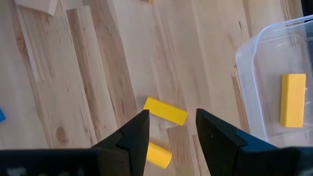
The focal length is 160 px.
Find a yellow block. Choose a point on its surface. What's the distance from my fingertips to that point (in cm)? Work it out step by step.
Where the fingertips would meet: pixel (174, 115), depth ≈ 10.9 cm
Yellow block: pixel (293, 100), depth ≈ 26.3 cm
Ahead = object depth - fingertip depth = 26.3 - 10.9 = 15.4 cm
Right of the fingertips ≈ 21.4 cm
Down from the fingertips ≈ 0.1 cm
Distance = √(ahead² + right² + down²) = √(15.4² + 21.4² + 0.1²) = 26.4 cm
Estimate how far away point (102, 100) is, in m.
0.293
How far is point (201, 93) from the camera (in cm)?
28.8
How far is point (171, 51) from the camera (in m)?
0.286
